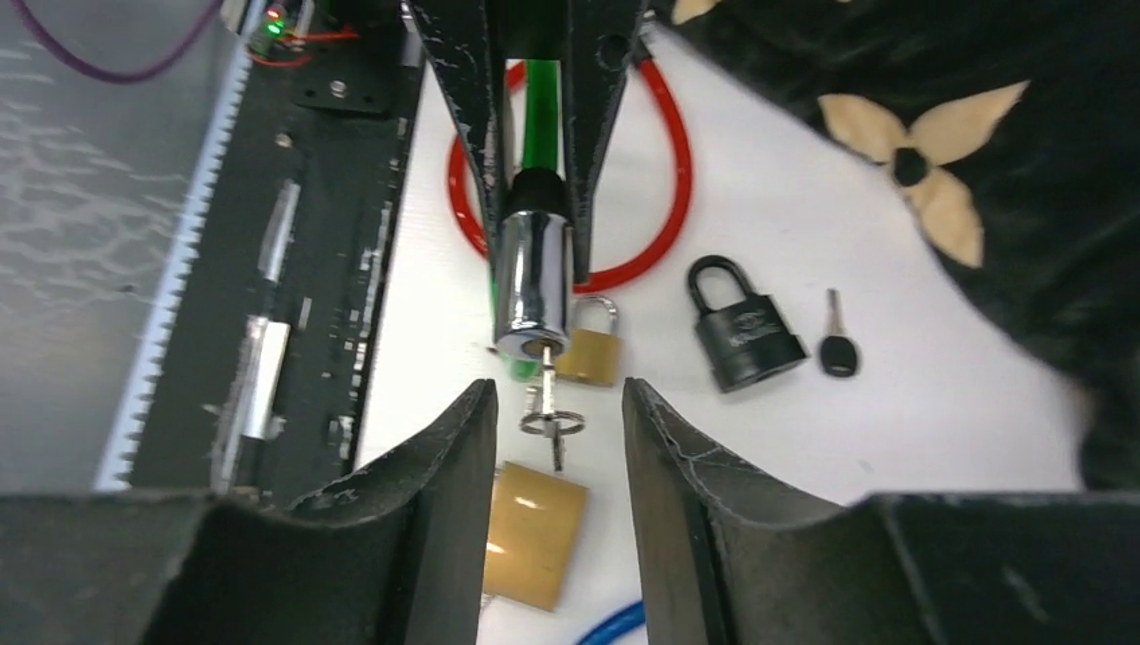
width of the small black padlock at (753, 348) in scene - 5.2 cm
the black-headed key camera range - 37.8 cm
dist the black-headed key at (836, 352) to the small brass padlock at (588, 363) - 16.5 cm
